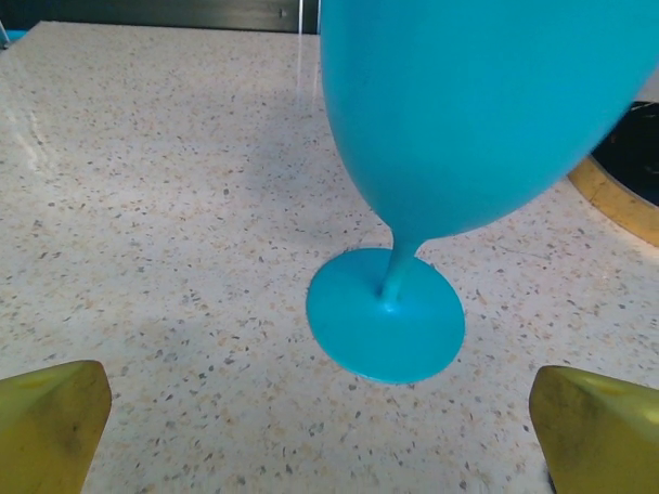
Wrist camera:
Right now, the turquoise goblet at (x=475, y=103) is 0.068 m from the gripper tips.
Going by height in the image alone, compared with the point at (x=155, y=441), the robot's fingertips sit higher.
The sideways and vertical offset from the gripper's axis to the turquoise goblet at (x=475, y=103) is 0.030 m right and 0.058 m up.
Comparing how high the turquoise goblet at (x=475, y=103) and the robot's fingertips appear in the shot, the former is higher.
